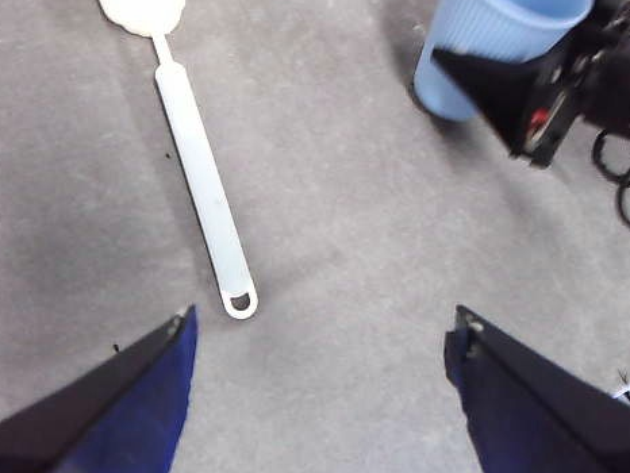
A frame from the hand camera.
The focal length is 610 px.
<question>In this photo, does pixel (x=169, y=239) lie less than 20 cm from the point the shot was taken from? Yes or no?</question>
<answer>no</answer>
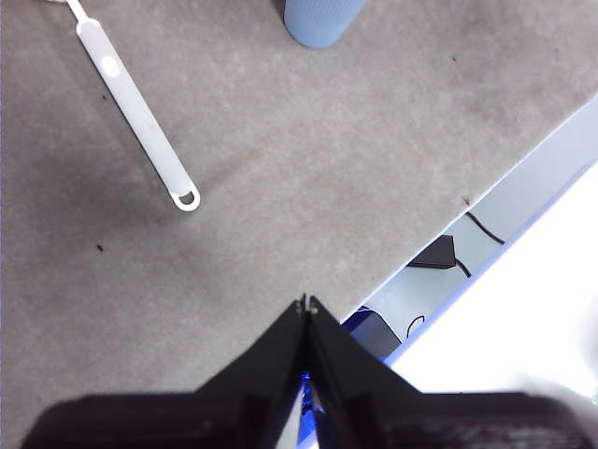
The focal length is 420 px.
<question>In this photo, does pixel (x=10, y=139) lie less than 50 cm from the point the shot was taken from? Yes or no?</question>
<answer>yes</answer>
